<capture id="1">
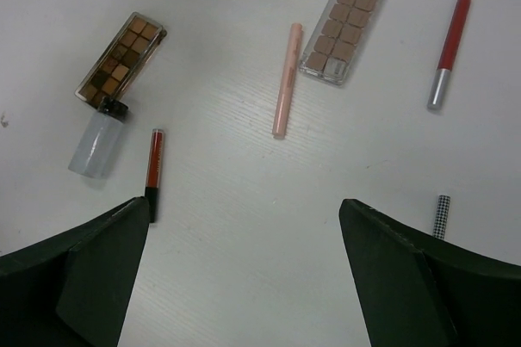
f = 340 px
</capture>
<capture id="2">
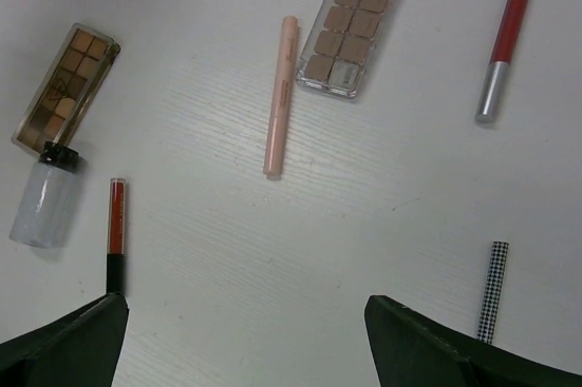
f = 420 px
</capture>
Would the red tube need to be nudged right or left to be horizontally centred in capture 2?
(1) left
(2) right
1

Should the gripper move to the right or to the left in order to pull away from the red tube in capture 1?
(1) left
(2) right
1

